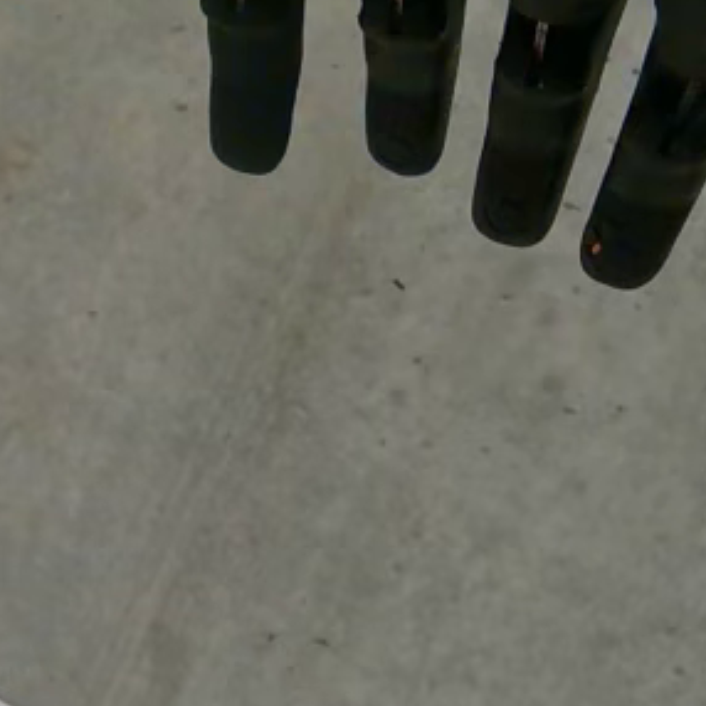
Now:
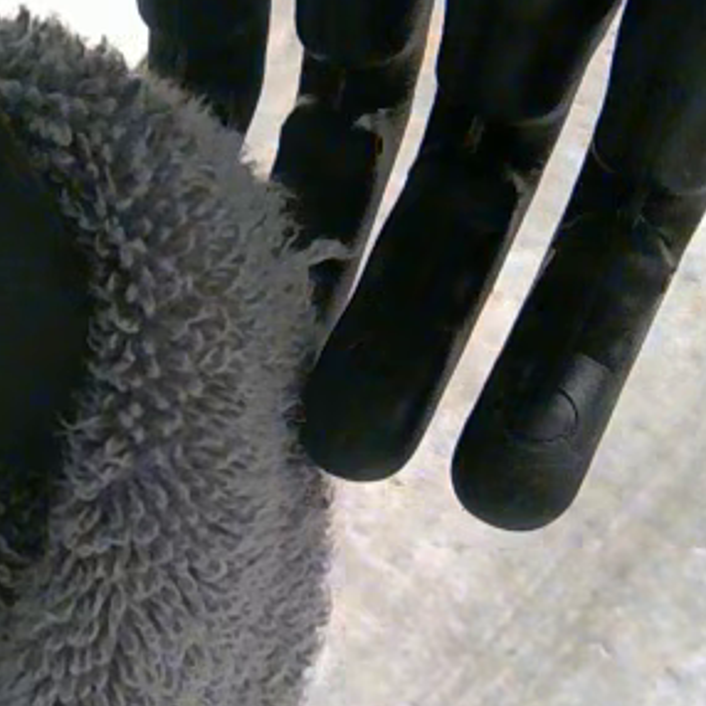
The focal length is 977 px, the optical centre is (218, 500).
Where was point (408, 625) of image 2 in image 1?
[137, 440]
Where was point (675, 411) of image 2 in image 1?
[308, 183]
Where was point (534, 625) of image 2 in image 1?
[240, 407]
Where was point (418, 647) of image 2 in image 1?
[150, 456]
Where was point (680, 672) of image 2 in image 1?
[364, 409]
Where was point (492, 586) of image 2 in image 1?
[197, 383]
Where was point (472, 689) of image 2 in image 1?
[204, 478]
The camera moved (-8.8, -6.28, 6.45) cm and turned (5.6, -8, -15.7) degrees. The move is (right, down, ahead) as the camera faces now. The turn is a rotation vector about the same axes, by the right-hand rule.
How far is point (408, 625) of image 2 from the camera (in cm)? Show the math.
Match in image 1: (137, 440)
Lens distortion: small
With the camera's turn undone = (137, 440) rotated by (-5.6, 8, 15.7) degrees = (278, 534)
Shift in x = 278 - 408 = -130 px
Pixels from centre = 278 - 218 = 60 px
Depth = (focal length · move right - pixels from centre · move ahead) / shift = (977 · (-8.8) - 60 · 6.45) / (-130) = (-8597.6 - 387) / (-130) = -8984.6 / (-130) = 69.1 cm
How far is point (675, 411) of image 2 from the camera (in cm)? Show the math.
Match in image 1: (308, 183)
Lens distortion: small
With the camera's turn undone = (308, 183) rotated by (-5.6, 8, 15.7) degrees = (513, 332)
Shift in x = 513 - 675 = -162 px
Pixels from centre = 513 - 218 = 295 px
Depth = (focal length · move right - pixels from centre · move ahead) / shift = (977 · (-8.8) - 295 · 6.45) / (-162) = (-8597.6 - 1902.75) / (-162) = -10500.35 / (-162) = 64.8 cm
